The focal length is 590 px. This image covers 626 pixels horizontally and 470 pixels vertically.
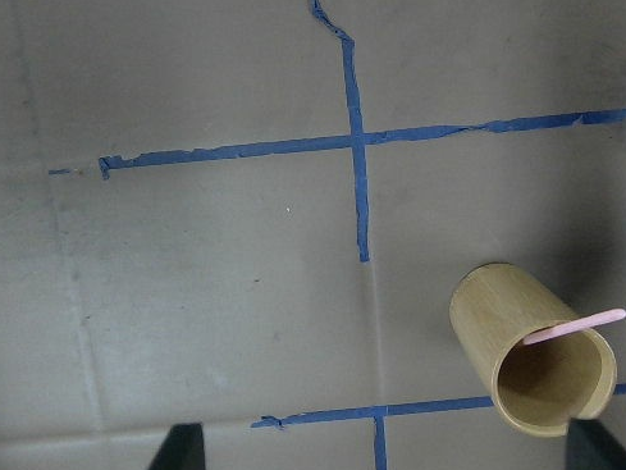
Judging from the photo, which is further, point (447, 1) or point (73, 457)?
point (73, 457)

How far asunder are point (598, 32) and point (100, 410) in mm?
520

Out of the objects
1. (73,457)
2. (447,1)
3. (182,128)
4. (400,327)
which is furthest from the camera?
(73,457)

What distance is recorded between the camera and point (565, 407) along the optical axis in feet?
1.314

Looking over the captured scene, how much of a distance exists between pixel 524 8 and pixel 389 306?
0.856 ft

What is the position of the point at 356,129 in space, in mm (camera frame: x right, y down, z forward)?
(35, -84, 467)

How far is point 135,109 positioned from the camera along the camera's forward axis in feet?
1.542

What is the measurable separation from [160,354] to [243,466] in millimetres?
128

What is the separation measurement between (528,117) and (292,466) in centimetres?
36.5

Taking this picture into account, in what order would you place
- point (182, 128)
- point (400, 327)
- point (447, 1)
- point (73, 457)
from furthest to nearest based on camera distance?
1. point (73, 457)
2. point (400, 327)
3. point (182, 128)
4. point (447, 1)

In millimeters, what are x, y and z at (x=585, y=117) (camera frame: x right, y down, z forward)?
(217, -94, 458)

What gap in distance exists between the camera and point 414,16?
0.445 metres

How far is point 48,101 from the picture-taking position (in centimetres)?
47.1

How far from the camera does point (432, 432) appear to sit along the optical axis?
527mm

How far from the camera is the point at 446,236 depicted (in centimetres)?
48.5

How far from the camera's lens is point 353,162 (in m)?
0.473

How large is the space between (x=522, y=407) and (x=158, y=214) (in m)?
0.315

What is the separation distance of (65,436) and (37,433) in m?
0.025

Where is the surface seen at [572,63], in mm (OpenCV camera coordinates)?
(203, -134, 449)

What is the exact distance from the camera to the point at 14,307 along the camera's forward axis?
1.683 ft

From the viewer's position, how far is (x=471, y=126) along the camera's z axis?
463 mm

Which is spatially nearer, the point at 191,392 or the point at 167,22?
the point at 167,22

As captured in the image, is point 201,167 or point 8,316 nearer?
point 201,167
